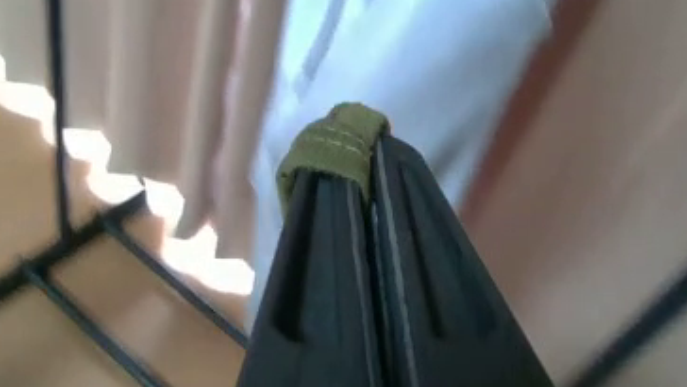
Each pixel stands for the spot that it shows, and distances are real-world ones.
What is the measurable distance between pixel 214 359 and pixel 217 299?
0.349 feet

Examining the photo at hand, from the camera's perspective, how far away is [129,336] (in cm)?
96.6

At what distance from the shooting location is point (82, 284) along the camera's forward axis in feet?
3.311

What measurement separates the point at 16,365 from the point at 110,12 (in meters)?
0.547

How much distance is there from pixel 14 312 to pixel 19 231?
0.172m

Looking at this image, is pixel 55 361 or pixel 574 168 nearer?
pixel 574 168

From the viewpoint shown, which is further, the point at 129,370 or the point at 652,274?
the point at 129,370

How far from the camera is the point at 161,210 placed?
109.3 centimetres

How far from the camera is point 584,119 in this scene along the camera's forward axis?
60.4 cm

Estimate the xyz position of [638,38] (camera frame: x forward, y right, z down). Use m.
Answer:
(0.545, 0.261, -0.137)

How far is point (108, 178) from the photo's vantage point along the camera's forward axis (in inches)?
43.97

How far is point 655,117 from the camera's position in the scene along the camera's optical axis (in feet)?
1.887

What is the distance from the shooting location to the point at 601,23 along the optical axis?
55.0 cm

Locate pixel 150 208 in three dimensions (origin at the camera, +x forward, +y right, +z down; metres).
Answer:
(1.113, -0.357, 0.027)

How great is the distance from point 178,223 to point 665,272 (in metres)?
0.748

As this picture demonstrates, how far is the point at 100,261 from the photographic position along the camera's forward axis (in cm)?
104.3

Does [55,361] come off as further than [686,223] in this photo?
Yes

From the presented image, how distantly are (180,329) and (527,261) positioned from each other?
567mm

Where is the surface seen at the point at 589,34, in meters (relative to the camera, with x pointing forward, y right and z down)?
(0.560, 0.224, -0.145)

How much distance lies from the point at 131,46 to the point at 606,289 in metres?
0.732

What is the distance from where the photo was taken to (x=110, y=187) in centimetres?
112.9
